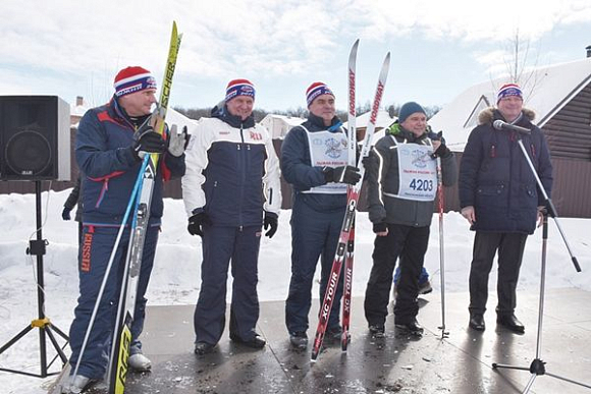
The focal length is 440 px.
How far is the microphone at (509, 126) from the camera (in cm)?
323.1
